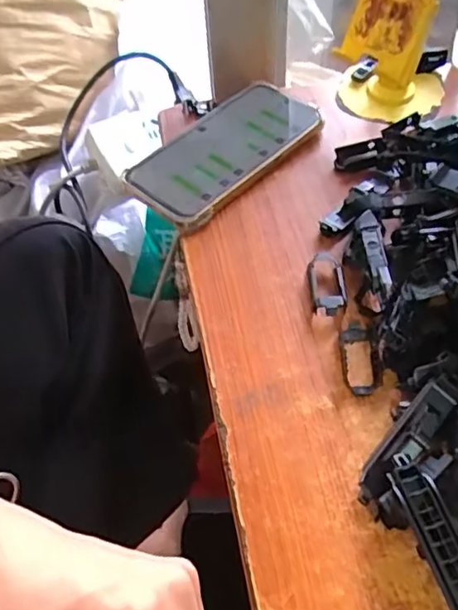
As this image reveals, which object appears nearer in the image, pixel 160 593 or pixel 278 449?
pixel 160 593

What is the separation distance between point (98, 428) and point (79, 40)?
0.433m

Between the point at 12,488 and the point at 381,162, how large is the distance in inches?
13.57

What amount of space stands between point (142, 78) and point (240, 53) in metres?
0.137

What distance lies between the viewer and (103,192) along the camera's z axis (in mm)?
619

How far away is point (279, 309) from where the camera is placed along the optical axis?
38.7 cm

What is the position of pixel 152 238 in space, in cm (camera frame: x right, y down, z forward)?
(-8.2, -7.2, 62.9)

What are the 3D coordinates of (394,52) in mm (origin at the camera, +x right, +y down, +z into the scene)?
(132, -201, 458)

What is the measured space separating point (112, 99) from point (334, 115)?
0.286 m

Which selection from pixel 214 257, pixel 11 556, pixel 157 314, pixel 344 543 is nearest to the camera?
pixel 11 556

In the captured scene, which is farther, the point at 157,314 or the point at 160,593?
the point at 157,314

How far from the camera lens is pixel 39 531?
241mm

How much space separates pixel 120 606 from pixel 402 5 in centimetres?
45.3

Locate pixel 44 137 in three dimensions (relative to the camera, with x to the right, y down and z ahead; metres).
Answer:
(-0.207, -0.187, 0.653)

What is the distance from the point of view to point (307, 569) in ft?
0.957

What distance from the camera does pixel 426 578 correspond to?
11.31 inches

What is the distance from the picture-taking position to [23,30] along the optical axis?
632 millimetres

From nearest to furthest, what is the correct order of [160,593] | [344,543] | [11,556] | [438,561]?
[160,593] < [11,556] < [438,561] < [344,543]

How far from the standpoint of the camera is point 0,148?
0.630m

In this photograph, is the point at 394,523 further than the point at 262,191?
No

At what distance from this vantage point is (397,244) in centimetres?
39.3

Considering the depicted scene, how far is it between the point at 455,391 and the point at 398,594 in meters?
0.107

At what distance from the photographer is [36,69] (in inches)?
25.02
